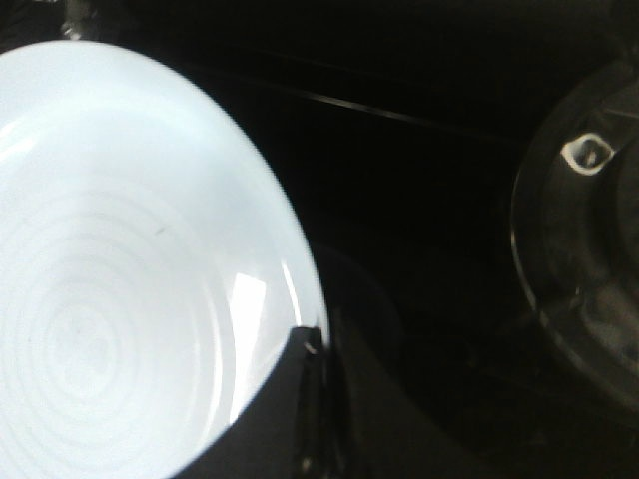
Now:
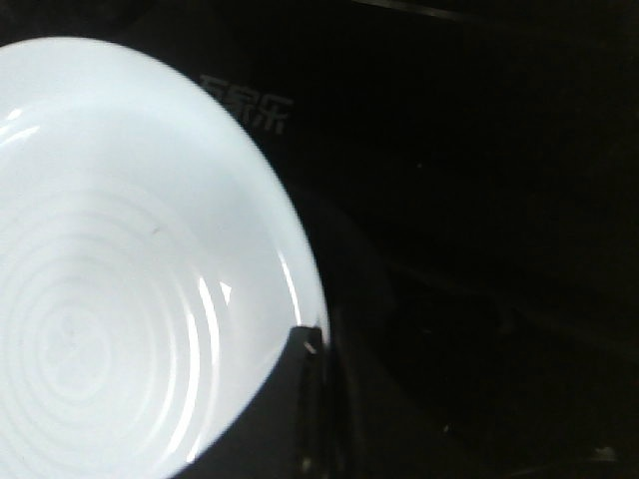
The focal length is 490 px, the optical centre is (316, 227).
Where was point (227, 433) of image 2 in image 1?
on the gripper
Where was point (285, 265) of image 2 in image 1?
moved
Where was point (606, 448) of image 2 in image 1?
out of view
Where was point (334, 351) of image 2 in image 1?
on the gripper
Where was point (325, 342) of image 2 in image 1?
on the gripper
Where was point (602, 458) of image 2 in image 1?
out of view
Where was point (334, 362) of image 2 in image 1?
on the gripper
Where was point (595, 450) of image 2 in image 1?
out of view
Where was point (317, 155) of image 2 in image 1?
hidden
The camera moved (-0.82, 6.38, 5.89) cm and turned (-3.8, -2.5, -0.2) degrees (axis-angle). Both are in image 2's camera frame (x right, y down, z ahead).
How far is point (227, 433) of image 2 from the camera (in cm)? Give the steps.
In image 1: it moves with the camera, so can't triangulate
Estimated depth ~ 7.3 cm
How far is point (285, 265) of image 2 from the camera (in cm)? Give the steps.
In image 1: it moved, so can't triangulate
Estimated depth ~ 12.7 cm
